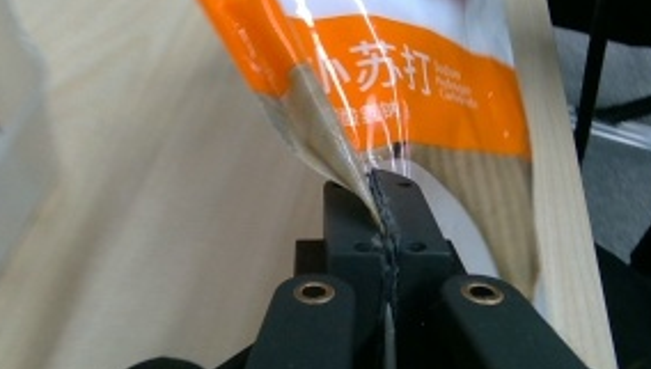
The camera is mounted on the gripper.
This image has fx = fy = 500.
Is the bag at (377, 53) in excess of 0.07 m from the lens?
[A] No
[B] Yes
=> B
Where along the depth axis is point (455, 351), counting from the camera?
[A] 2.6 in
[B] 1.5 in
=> A
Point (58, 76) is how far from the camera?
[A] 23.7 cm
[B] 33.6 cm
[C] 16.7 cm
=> A
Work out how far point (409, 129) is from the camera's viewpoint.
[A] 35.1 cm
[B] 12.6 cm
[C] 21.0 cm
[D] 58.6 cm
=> B
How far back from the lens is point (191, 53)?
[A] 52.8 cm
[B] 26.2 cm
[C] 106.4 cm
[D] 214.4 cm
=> B
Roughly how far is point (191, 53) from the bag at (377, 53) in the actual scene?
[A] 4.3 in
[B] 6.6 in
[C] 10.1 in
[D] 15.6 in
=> B
